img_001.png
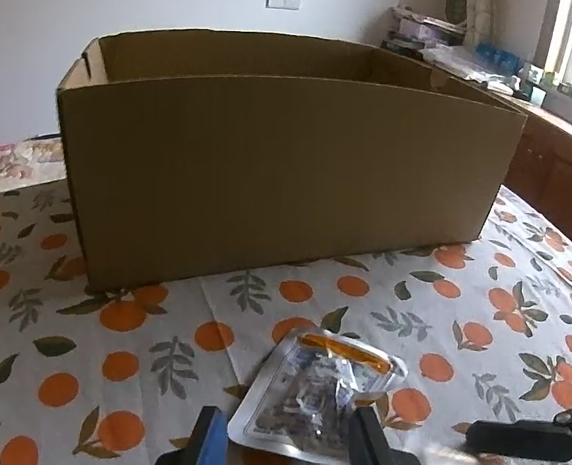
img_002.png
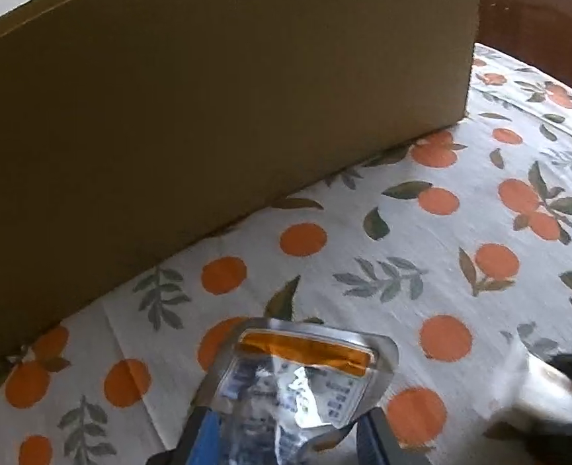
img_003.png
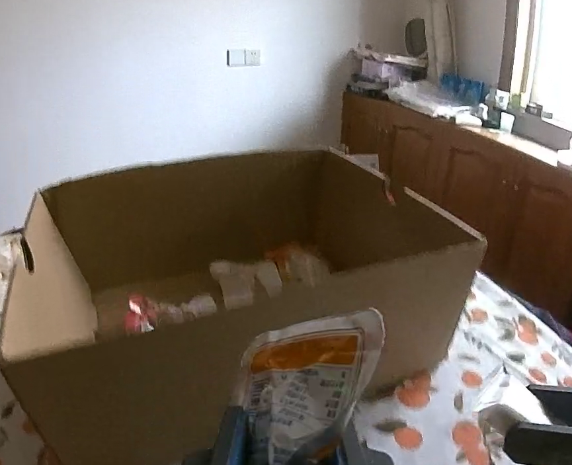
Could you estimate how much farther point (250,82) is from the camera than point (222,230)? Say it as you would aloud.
One hundred fifty-five centimetres
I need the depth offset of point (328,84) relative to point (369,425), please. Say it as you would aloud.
One hundred ninety centimetres
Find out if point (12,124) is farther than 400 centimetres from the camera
No
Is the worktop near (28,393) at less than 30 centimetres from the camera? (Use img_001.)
Yes
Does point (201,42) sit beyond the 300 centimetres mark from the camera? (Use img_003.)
No
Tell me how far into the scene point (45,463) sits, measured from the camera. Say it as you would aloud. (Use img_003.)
Twenty-one centimetres
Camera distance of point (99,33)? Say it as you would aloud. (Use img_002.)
Eleven centimetres
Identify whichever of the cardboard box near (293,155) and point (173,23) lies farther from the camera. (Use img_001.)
Point (173,23)
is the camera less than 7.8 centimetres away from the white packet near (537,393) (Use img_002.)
No
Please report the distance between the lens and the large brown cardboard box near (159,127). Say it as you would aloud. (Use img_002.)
Fourteen centimetres
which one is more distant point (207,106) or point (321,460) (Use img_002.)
Point (207,106)
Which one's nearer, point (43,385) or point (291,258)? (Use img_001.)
Point (43,385)
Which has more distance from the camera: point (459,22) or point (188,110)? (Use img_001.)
Point (459,22)
